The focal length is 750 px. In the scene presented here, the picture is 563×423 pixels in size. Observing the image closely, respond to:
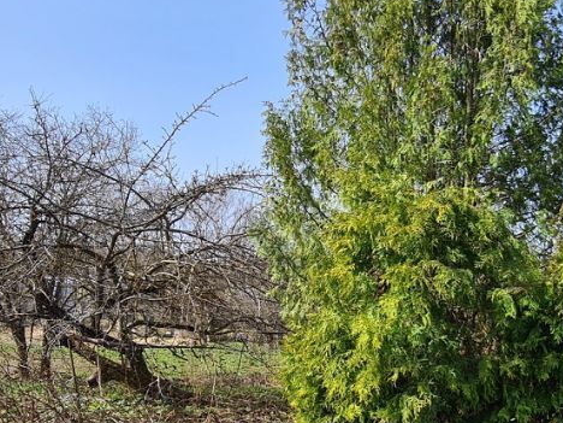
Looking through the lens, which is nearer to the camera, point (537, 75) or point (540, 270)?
point (540, 270)

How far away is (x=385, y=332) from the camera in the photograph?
4.85m

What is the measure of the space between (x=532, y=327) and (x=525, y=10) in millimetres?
3167

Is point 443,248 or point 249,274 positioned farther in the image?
point 249,274

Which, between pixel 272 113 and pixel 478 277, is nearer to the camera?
pixel 478 277

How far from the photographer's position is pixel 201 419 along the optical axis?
8.90m

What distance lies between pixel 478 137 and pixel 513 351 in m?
2.47

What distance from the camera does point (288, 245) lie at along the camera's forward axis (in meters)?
7.98

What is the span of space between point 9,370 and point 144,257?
215 centimetres

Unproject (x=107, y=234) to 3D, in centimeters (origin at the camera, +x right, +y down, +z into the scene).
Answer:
(-216, 28, 951)

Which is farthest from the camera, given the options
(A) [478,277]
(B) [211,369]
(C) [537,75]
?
(B) [211,369]

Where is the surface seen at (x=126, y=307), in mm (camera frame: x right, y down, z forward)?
(-1916, 1193, 9506)

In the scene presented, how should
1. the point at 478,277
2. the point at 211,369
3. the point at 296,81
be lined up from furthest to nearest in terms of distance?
1. the point at 211,369
2. the point at 296,81
3. the point at 478,277

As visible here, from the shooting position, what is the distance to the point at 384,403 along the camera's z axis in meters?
5.02

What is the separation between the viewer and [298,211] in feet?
26.3

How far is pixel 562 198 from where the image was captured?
7118mm

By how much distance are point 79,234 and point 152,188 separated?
1.05m

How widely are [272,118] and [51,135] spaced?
335cm

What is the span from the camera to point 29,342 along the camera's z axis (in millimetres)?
10013

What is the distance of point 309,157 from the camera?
8.03m

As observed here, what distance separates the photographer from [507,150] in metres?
7.08

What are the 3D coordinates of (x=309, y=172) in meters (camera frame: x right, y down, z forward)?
(0.31, -0.42, 8.06)

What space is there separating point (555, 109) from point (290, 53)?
2.90 metres
